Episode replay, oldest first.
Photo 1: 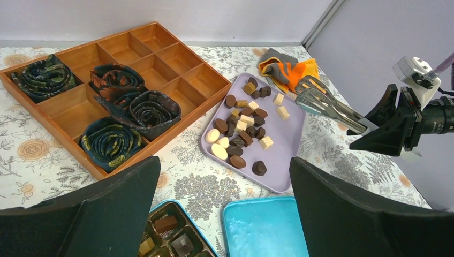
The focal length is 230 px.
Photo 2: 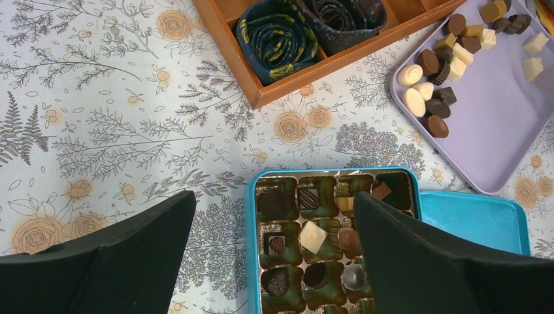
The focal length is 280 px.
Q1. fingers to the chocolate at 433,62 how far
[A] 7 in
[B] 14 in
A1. [B]

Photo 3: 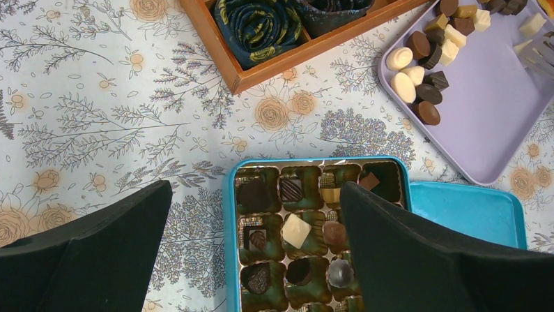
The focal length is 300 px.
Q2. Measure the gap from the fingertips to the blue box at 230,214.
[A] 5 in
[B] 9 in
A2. [A]

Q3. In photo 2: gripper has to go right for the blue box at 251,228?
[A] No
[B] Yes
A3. [A]

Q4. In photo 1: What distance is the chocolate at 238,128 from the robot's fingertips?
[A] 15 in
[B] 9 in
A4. [A]

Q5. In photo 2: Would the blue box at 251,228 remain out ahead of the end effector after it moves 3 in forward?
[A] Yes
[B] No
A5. [B]

